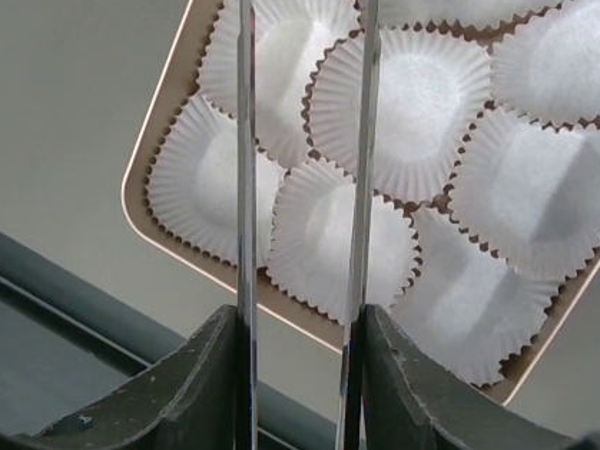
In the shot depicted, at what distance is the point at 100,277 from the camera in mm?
326

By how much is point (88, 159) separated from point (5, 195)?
6.4cm

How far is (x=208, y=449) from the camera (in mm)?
86

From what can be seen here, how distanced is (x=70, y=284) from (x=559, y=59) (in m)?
0.282

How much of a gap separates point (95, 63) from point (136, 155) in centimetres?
9.2

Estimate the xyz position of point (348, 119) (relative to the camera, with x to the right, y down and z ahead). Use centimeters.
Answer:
(2.1, -4.4, 23.8)

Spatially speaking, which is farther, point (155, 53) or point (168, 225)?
point (155, 53)

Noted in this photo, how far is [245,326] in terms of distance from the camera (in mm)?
129

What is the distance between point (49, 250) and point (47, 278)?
1.8 cm

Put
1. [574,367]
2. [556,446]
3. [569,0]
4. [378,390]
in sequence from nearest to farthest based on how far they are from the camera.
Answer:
[556,446] < [378,390] < [569,0] < [574,367]

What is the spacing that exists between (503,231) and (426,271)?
0.038m

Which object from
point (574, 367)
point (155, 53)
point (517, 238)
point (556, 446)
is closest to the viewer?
point (556, 446)

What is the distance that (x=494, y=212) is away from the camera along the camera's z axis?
23.0cm

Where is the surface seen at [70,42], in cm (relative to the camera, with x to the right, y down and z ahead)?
(-12.3, -9.8, 30.6)

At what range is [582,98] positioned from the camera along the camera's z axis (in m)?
0.213

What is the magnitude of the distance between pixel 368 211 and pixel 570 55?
99mm

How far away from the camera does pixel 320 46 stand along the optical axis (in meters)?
0.241

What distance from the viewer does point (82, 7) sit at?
0.987 feet

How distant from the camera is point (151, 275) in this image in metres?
0.315

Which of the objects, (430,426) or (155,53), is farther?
(155,53)

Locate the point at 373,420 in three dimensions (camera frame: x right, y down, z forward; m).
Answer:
(0.015, 0.039, 0.112)

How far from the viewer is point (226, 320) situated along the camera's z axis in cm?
12.6
